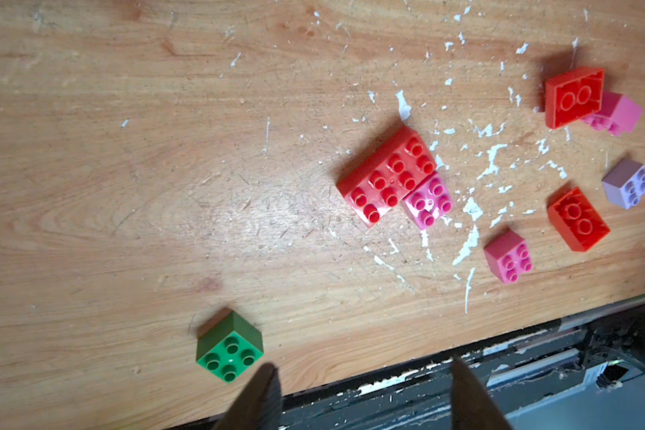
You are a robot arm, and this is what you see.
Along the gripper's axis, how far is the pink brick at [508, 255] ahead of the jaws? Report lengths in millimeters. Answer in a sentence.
Depth-wise, along the approach, the pink brick at [508, 255] lies in front of the fingers by 176 mm.
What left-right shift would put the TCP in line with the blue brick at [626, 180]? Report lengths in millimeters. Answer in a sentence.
Measured sideways from the fingers, the position of the blue brick at [626, 180] is 251 mm to the right.
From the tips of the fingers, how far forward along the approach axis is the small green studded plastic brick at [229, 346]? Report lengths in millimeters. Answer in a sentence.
Projected onto the approach axis, the distance from the fingertips to the small green studded plastic brick at [229, 346] comes to 95 mm.
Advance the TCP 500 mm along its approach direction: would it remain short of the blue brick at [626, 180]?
Nope.
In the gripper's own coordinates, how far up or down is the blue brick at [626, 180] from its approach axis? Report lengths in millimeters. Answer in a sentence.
The up/down offset of the blue brick at [626, 180] from the tool axis, in gripper coordinates, is 54 mm down.
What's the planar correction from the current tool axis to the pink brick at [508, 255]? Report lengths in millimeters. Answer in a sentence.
The sideways and vertical offset from the gripper's axis to the pink brick at [508, 255] is 129 mm to the right and 96 mm down.
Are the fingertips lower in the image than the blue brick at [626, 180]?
Yep.
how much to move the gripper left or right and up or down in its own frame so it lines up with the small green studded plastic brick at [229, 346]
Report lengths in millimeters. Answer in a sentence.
To line the gripper up with the small green studded plastic brick at [229, 346] in its own frame, it should move 86 mm to the left and 103 mm down.
